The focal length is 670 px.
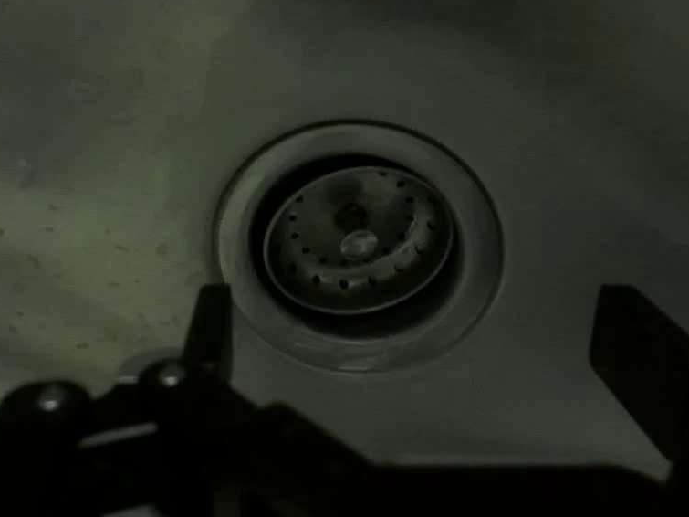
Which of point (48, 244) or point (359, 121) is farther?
point (48, 244)

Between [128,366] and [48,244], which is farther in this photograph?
[128,366]

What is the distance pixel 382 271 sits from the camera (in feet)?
0.958

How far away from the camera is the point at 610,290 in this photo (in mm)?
161

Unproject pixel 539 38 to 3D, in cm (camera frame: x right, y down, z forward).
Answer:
(6.4, -7.3, 22.7)

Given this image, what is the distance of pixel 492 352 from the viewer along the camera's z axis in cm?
29.5

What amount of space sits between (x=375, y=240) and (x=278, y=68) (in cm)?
8.5

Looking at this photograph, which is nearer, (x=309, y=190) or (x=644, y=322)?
(x=644, y=322)

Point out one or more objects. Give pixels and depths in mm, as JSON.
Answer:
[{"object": "sink plug", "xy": [357, 234], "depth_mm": 283}, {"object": "drain", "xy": [236, 240], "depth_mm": 273}]

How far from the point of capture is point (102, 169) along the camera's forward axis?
0.258 metres

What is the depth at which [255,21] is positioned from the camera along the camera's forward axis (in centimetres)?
22.8

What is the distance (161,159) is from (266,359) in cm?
10.4

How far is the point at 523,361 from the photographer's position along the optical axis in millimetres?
295

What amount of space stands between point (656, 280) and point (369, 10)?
5.98 inches

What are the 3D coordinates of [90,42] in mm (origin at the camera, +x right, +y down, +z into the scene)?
(-92, -78, 233)

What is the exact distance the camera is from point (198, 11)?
22.7 cm

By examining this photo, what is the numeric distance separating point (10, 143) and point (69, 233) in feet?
0.141

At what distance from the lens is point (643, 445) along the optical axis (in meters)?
0.313
